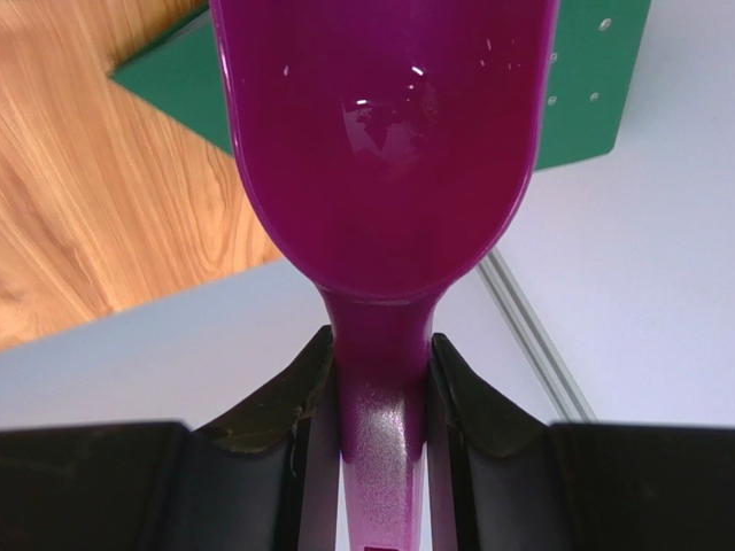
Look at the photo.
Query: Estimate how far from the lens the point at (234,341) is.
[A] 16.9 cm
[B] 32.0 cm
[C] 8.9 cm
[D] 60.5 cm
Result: [D] 60.5 cm
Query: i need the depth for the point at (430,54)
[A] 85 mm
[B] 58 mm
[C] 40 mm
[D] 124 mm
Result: [A] 85 mm
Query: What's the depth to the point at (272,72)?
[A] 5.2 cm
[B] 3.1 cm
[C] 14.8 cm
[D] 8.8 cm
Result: [D] 8.8 cm
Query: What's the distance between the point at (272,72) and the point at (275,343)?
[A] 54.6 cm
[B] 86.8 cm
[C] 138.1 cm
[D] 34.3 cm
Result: [A] 54.6 cm
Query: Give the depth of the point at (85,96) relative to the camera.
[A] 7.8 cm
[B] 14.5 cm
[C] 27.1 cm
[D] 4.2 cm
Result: [C] 27.1 cm
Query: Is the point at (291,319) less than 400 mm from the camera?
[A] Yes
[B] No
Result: [B] No
